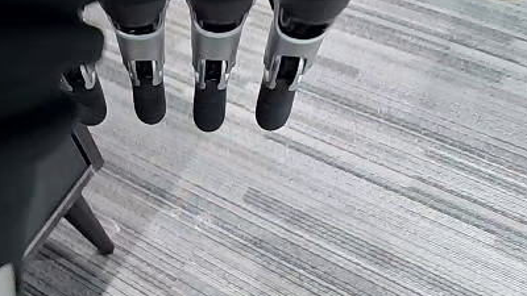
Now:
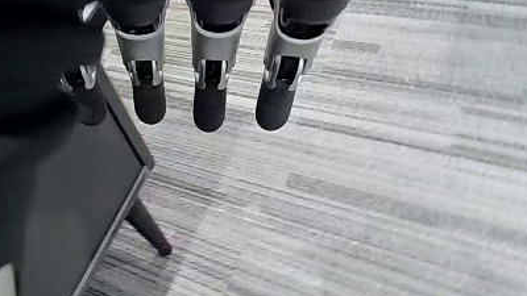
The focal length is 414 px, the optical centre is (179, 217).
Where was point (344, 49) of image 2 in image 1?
[323, 67]
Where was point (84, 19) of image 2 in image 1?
on the gripper
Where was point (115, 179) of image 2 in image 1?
[57, 176]
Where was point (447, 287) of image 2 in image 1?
out of view
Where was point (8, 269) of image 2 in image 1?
on the gripper
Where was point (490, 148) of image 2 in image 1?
[445, 195]
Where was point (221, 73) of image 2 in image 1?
on the gripper
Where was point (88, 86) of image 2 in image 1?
on the gripper
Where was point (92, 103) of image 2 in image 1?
on the gripper
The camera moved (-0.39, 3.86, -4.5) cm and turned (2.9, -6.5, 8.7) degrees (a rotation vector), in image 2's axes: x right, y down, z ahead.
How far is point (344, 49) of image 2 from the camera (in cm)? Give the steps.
In image 1: (323, 67)
Lens distortion: small
Corrected for the turn = (323, 67) rotated by (-2.9, 6.5, -8.7) degrees = (351, 60)
Shift in y = 60 - 49 = 11 px
Pixels from centre = 60 - 217 = -157 px
Depth = (focal length * move down - pixels from centre * move ahead) / shift = (414 * 3.86 - (-157) * (-4.5)) / 11 = (1598.04 - 706.5) / 11 = 891.54 / 11 = 81.0 cm
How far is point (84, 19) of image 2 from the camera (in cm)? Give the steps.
In image 1: it moves with the camera, so can't triangulate
Estimated depth ~ 7.0 cm
